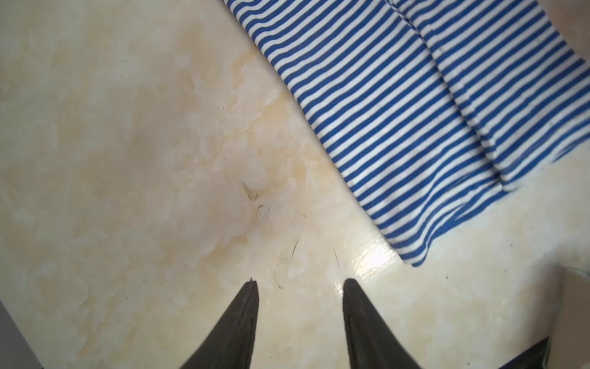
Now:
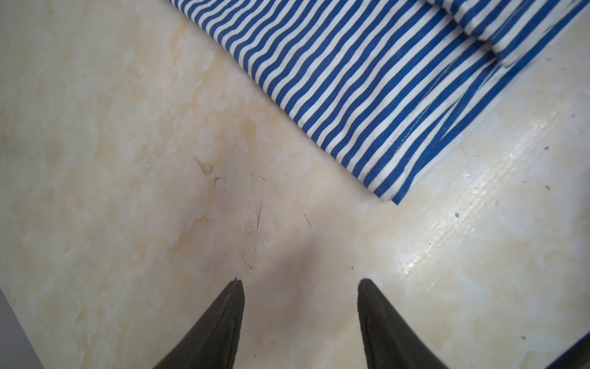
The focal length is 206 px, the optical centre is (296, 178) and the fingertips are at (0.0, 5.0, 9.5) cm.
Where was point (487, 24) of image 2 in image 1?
[502, 159]
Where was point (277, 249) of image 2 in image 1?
[306, 276]
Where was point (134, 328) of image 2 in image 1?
[150, 322]
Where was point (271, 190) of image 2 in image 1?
[310, 227]
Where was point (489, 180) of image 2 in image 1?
[473, 258]
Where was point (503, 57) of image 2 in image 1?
[505, 184]
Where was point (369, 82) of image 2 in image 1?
[412, 169]
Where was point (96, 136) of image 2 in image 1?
[131, 130]
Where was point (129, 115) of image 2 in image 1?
[175, 120]
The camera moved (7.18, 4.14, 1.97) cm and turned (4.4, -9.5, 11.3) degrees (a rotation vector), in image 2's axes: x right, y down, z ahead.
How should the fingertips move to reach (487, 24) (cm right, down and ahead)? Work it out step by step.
Same point in image 1: (502, 159)
Lens distortion: small, but non-square pixels can throw off triangulation
Depth by eye ≈ 11.1 cm
Right of the camera ≈ 10.3 cm
Down from the camera ≈ -7.8 cm
From the fingertips = (right, down, depth) − fingertips = (10.3, -7.8, 11.1) − (0.0, 5.0, 9.5) = (10.3, -12.8, 1.6) cm
Between the fingers? no
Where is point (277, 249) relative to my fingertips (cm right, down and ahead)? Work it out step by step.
Same point in image 1: (306, 276)
Lens distortion: small
With the camera's turn undone = (306, 276) rotated by (-4.4, 9.5, -11.3) degrees = (364, 292)
Disparity in x = 364 − 277 = 87 px
Pixels from centre = 364 − 296 = 68 px
Depth = (focal length × move right − pixels from centre × move ahead) ÷ disparity = (206 × 7.18 − 68 × 1.97) ÷ 87 = (1479.08 − 133.96) ÷ 87 = 1345.12 ÷ 87 = 15.5 cm
Right of the camera ≈ -1.4 cm
Down from the camera ≈ 5.0 cm
From the fingertips = (right, down, depth) − fingertips = (-1.4, 5.0, 15.5) − (0.0, 5.0, 9.5) = (-1.4, 0.0, 6.0) cm
Between the fingers? no
